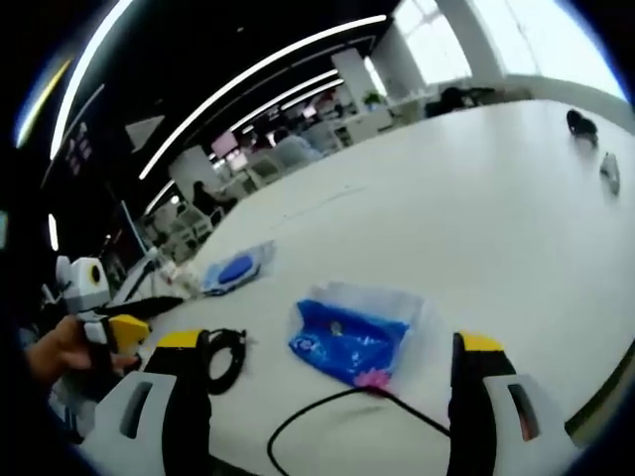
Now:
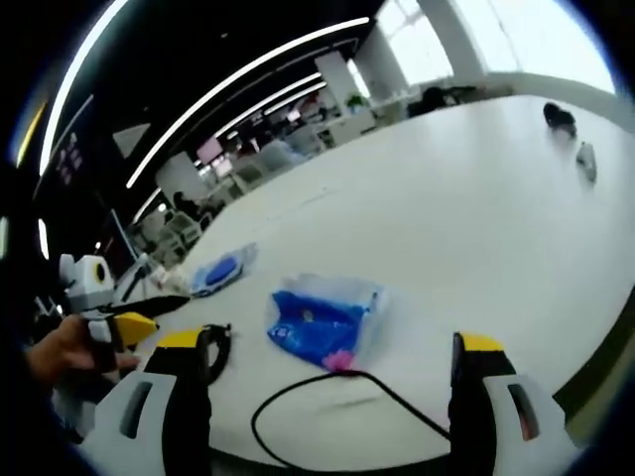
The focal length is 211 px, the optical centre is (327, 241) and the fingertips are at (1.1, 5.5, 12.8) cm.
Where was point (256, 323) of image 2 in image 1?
[276, 331]
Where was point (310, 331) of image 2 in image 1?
[338, 345]
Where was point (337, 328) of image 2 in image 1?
[370, 344]
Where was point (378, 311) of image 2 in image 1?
[418, 328]
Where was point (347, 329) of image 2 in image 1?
[381, 346]
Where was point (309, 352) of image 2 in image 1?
[336, 368]
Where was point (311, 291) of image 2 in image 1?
[341, 301]
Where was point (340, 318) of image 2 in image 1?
[374, 334]
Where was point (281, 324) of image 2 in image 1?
[304, 335]
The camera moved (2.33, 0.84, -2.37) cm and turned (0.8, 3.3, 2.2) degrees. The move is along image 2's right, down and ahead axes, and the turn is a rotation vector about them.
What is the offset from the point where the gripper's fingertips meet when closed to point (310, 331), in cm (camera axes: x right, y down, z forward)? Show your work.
Same point in image 1: (338, 345)
Lens distortion: too large to triangulate
Depth by eye ≈ 22.1 cm
Right of the camera ≈ -1.9 cm
Down from the camera ≈ 10.1 cm
From the fingertips = (right, down, depth) - fingertips = (-1.9, 10.1, 22.1) - (1.1, 5.5, 12.8) = (-3.0, 4.6, 9.3) cm
Between the fingers? no
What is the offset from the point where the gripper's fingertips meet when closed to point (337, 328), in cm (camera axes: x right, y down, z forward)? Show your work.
Same point in image 1: (370, 344)
Lens distortion: too large to triangulate
Depth by eye ≈ 20.4 cm
Right of the camera ≈ 1.1 cm
Down from the camera ≈ 9.0 cm
From the fingertips = (right, down, depth) - fingertips = (1.1, 9.0, 20.4) - (1.1, 5.5, 12.8) = (0.0, 3.5, 7.6) cm
Between the fingers? no
